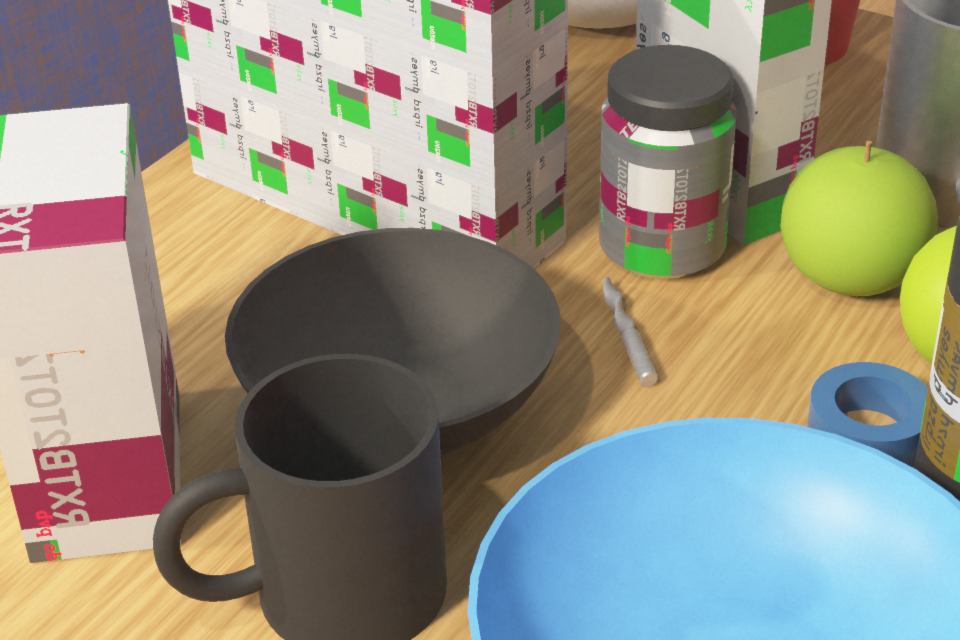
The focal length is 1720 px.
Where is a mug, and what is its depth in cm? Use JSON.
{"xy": [329, 530], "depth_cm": 60.5}
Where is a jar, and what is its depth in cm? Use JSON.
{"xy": [666, 160], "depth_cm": 78.3}
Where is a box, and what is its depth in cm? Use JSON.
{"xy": [82, 337], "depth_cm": 62.5}
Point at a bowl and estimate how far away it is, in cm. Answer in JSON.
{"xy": [407, 318], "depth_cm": 79.3}
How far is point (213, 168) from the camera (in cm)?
90.3
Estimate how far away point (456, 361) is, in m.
0.778
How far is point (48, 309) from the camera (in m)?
0.616
